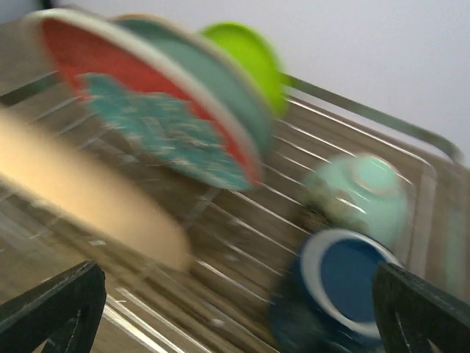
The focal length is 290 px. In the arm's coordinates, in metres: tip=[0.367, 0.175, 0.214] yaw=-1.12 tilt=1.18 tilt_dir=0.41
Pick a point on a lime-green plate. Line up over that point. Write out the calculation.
Lime-green plate: at (236, 38)
Spot straight below the gripper: below the image
Error right in the image ≈ 0.004 m
Error up in the image ≈ 0.315 m
Image right, in the arm's axes = (cos(yaw), sin(yaw)) = (cos(-1.12), sin(-1.12)) = (0.436, -0.900)
Image up, in the arm's axes = (-sin(yaw), cos(yaw)) = (0.900, 0.436)
Move = error right × image right + error up × image up = 0.004 × (0.436, -0.900) + 0.315 × (0.900, 0.436) = (0.285, 0.134) m
New position = tip + move = (0.367, 0.175) + (0.285, 0.134) = (0.652, 0.309) m
Length of the move = √(0.285² + 0.134²) = 0.315 m
Already lined up (within 0.02 m)? 0.315 ≥ 0.02, so no
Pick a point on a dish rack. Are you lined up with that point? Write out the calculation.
Dish rack: at (245, 235)
Spot straight below the gripper: below the image
Error right in the image ≈ 0.027 m
Error up in the image ≈ 0.132 m
Image right, in the arm's axes = (cos(yaw), sin(yaw)) = (cos(-1.12), sin(-1.12)) = (0.436, -0.900)
Image up, in the arm's axes = (-sin(yaw), cos(yaw)) = (0.900, 0.436)
Move = error right × image right + error up × image up = 0.027 × (0.436, -0.900) + 0.132 × (0.900, 0.436) = (0.131, 0.033) m
New position = tip + move = (0.367, 0.175) + (0.131, 0.033) = (0.498, 0.208) m
Length of the move = √(0.131² + 0.033²) = 0.135 m
Lined up (within 0.02 m)? 0.135 ≥ 0.02, so no
